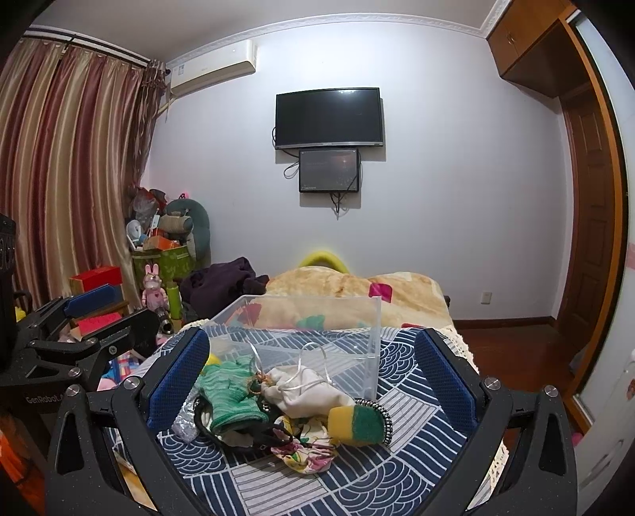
- Could you check which is nearer to the camera, the point at x=443, y=236 or the point at x=256, y=388?
- the point at x=256, y=388
- Need depth of the point at x=520, y=268 from the camera. Roughly is fine.
- 1.4 m
- Does the point at x=325, y=132 or the point at x=268, y=233 sit farther from the camera?
- the point at x=268, y=233
- How far is it from the point at x=256, y=388 over to the point at x=268, y=233? Roughly is fine.
- 1.6 m
- Quick one: depth of the point at x=307, y=183? Roughly is fine.
- 1.6 m
- Please tell me the depth of the point at x=466, y=193 as seen from the camera. Roughly is fine.
- 1.4 m
